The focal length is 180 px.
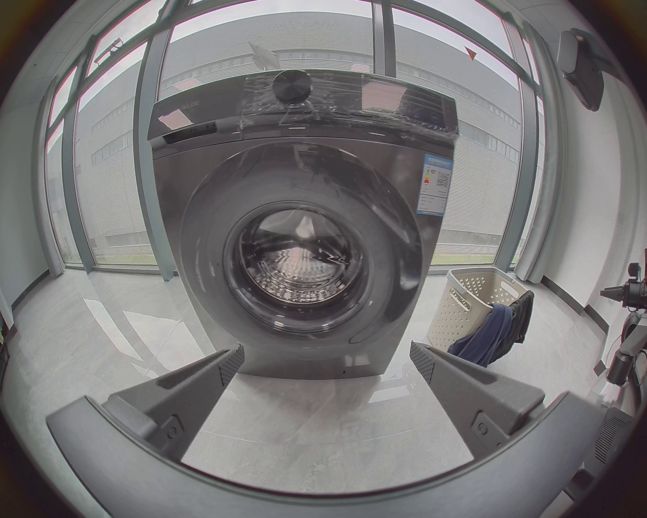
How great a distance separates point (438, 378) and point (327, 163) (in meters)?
0.250

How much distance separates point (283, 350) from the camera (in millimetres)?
399

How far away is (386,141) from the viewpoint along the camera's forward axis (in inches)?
9.22

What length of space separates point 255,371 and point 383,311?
48.5cm

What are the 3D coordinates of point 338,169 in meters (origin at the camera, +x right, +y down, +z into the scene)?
(0.021, -0.123, 0.224)

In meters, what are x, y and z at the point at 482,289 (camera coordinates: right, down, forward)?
(0.783, 0.154, 0.671)

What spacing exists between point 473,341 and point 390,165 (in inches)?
22.89

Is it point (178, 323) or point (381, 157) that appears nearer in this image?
point (381, 157)

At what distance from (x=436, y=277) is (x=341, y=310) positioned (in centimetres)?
117.5

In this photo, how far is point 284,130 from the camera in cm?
22.3

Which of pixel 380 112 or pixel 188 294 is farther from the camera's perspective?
pixel 188 294

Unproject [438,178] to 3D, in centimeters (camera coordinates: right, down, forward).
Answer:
(20.7, -14.2, 26.2)

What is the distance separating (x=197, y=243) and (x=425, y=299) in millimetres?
1137

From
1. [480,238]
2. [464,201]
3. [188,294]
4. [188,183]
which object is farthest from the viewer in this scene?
[480,238]

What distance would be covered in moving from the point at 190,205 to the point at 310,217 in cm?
20.8

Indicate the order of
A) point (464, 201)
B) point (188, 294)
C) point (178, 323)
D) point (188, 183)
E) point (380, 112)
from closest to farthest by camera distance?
point (380, 112) → point (188, 183) → point (188, 294) → point (178, 323) → point (464, 201)

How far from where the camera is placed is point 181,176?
24.6cm

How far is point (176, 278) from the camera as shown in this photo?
107.4cm

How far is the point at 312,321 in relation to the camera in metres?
0.406

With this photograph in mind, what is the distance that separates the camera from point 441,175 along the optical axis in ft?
0.852

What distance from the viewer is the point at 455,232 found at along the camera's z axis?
1.169 m

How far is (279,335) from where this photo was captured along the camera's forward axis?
0.390 metres

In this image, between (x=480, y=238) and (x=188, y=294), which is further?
(x=480, y=238)
